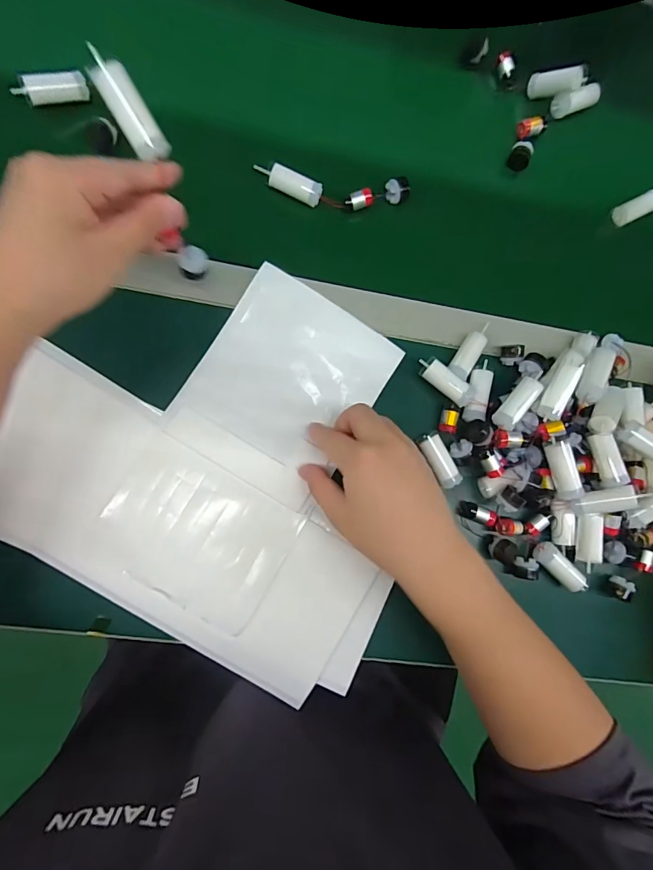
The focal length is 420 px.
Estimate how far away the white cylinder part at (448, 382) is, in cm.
38.1
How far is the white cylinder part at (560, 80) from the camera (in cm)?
43.0
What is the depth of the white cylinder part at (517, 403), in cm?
36.5
